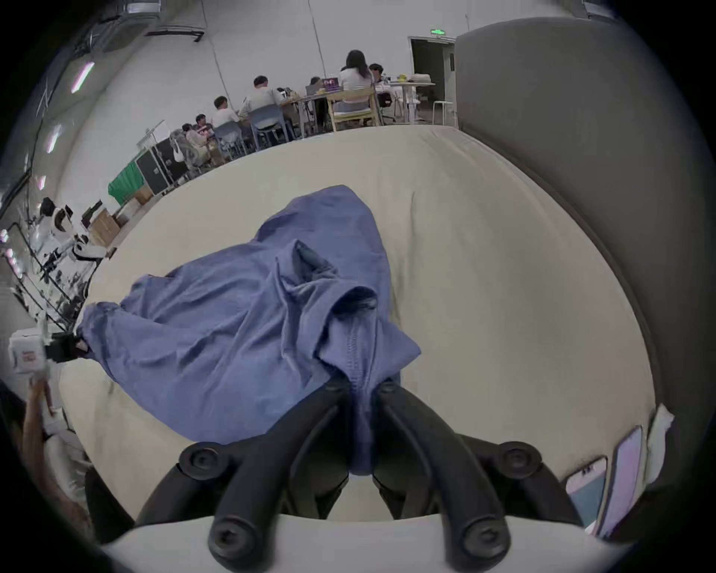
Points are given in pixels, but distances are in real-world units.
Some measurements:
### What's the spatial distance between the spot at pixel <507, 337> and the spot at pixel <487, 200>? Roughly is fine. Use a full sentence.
The 3D distance between the spot at pixel <507, 337> and the spot at pixel <487, 200> comes to 0.31 m.

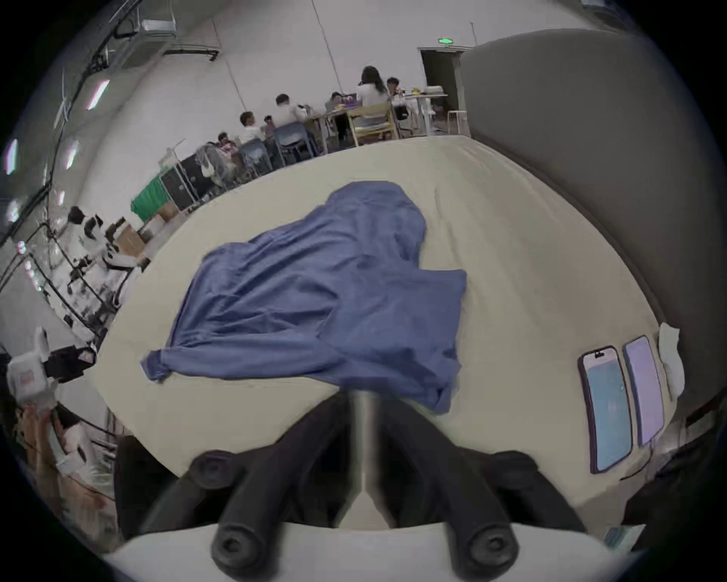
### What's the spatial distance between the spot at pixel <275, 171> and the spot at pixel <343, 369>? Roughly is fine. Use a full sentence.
The 3D distance between the spot at pixel <275, 171> and the spot at pixel <343, 369> comes to 1.40 m.

